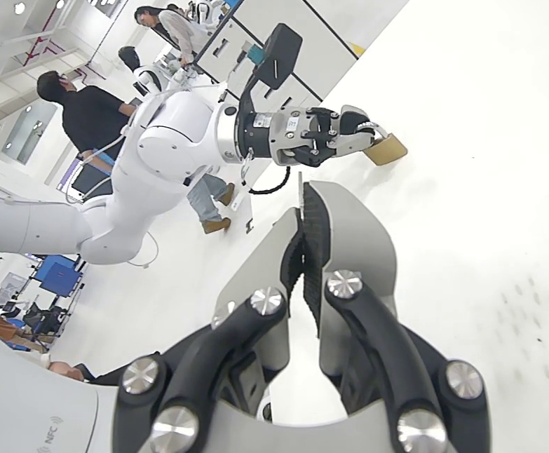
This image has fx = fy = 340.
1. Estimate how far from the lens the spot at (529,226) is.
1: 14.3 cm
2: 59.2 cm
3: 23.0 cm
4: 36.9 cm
3
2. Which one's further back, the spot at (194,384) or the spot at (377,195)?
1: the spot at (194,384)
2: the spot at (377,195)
2
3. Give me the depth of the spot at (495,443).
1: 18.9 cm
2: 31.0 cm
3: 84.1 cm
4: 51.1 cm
1
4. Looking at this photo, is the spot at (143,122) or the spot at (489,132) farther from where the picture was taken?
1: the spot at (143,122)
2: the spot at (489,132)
1
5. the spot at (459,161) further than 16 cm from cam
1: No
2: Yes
2
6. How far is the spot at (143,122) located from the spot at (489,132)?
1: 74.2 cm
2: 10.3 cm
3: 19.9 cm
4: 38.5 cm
4
